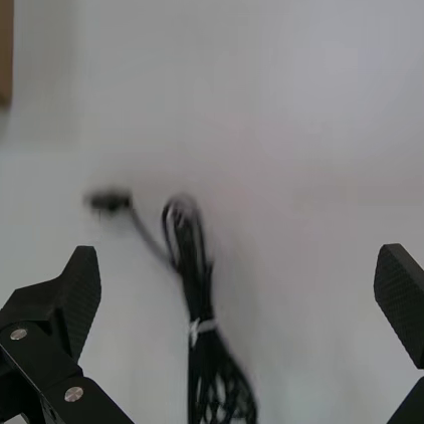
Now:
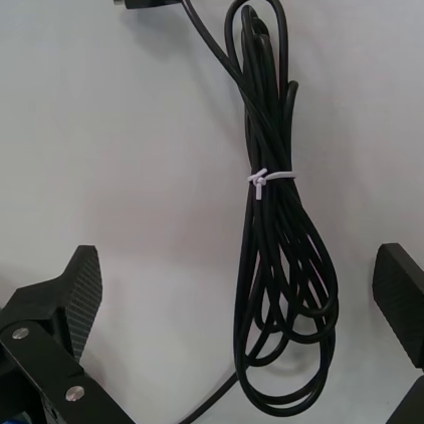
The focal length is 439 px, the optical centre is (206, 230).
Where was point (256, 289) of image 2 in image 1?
[199, 409]
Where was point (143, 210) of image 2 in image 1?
[112, 355]
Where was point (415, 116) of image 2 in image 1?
[292, 280]
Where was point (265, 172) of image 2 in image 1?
[198, 322]
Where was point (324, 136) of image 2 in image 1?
[235, 295]
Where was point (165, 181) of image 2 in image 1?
[127, 332]
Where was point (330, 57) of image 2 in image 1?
[233, 242]
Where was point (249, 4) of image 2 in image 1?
[176, 205]
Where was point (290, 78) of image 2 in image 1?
[209, 255]
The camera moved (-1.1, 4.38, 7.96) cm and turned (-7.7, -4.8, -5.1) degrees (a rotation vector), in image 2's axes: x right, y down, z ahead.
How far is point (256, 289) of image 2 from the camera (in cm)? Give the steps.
Same point in image 1: (199, 409)
Lens distortion: small
Without the rotation = (199, 409) rotated by (7.7, 4.8, 5.1) degrees = (223, 344)
Disparity in y = 344 − 289 = 55 px
Pixels from centre = 344 − 230 = 114 px
Depth = (focal length × move down − pixels from centre × move ahead) ÷ disparity = (439 × 4.38 − 114 × 7.96) ÷ 55 = (1922.82 − 907.44) ÷ 55 = 1015.38 ÷ 55 = 18.5 cm
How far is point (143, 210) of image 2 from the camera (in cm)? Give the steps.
Same point in image 1: (112, 355)
Lens distortion: small
Without the rotation = (112, 355) rotated by (7.7, 4.8, 5.1) degrees = (144, 285)
Disparity in y = 285 − 210 = 75 px
Pixels from centre = 285 − 230 = 55 px
Depth = (focal length × move down − pixels from centre × move ahead) ÷ disparity = (439 × 4.38 − 55 × 7.96) ÷ 75 = (1922.82 − 437.8) ÷ 75 = 1485.02 ÷ 75 = 19.8 cm
